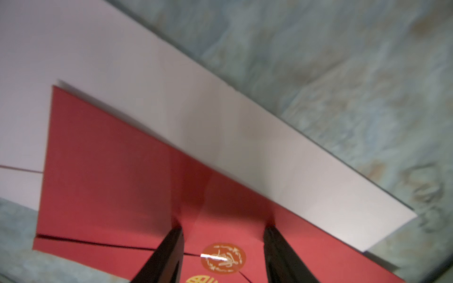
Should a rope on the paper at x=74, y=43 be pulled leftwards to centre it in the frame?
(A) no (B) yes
A
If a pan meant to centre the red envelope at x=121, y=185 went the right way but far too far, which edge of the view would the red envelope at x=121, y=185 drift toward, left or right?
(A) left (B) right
B
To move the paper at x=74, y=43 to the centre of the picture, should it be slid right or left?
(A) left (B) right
B
